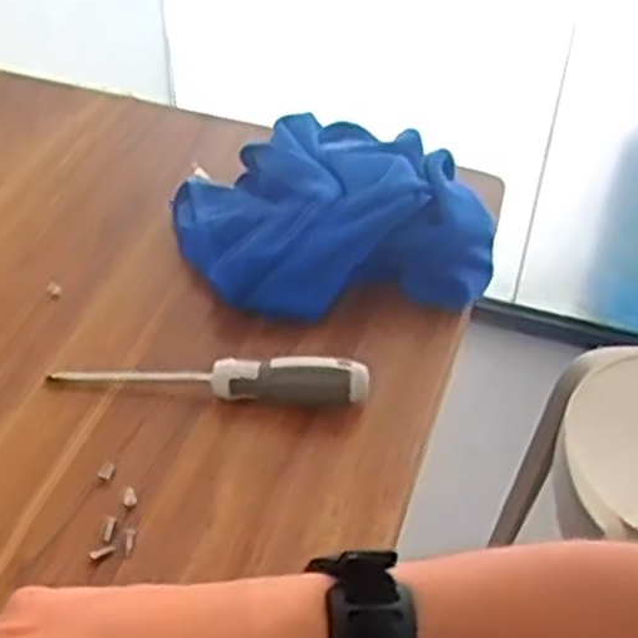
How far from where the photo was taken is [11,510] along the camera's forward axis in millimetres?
489

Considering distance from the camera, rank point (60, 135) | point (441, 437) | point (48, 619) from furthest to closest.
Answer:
point (441, 437) > point (60, 135) > point (48, 619)

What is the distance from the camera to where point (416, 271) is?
0.602 m

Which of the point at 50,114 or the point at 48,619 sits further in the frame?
the point at 50,114

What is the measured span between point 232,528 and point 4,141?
1.465 ft

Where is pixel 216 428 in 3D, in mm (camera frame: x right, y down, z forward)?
(-57, 61, 535)

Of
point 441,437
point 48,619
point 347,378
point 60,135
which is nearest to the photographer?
point 48,619

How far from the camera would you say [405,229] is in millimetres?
592

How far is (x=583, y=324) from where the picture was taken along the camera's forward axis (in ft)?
5.565

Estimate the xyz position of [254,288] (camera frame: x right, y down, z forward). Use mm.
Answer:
(-40, -19, 598)

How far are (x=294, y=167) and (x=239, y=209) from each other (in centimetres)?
4.7

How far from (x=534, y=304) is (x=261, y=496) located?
1288 mm

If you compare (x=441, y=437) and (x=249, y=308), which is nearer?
(x=249, y=308)

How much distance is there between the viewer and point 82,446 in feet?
1.716

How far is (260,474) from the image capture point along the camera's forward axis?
0.509 meters

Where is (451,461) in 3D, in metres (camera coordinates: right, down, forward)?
(0.220, 0.236, 1.592)

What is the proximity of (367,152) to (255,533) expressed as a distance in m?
0.280

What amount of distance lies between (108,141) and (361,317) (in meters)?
0.312

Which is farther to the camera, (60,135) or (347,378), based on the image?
(60,135)

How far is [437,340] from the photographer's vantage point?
601mm

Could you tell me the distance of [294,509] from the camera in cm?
49.8

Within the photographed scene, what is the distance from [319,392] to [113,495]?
12.6cm

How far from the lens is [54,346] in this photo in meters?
0.586
